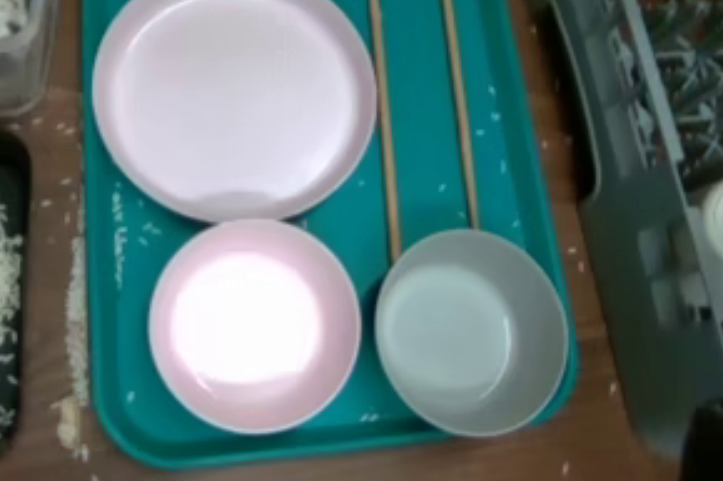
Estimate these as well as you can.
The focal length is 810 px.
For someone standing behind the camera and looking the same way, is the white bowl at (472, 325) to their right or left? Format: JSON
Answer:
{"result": "right"}
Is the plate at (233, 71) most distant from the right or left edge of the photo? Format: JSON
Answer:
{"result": "right"}
